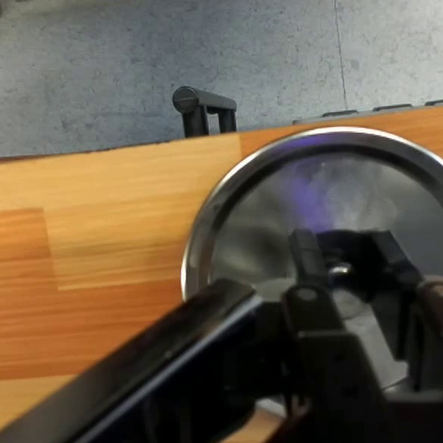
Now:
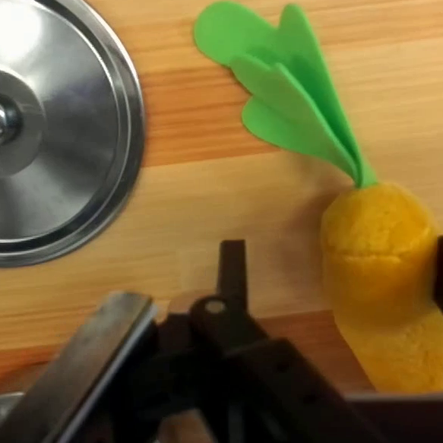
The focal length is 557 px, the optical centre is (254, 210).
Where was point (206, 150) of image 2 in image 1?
out of view
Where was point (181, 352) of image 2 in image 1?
on the gripper
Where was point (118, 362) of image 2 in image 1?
on the gripper
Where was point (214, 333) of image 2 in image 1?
on the gripper
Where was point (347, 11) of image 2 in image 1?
out of view
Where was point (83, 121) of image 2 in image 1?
hidden
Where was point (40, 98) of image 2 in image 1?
hidden
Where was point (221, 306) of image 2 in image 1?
on the gripper
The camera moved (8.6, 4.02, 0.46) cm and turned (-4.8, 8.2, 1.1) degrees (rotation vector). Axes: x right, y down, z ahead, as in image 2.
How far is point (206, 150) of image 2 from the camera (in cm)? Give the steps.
Match in image 1: out of view, so can't triangulate
Depth: about 18.9 cm
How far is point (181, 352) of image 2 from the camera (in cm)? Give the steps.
Match in image 1: it moves with the camera, so can't triangulate
Depth: about 11.7 cm
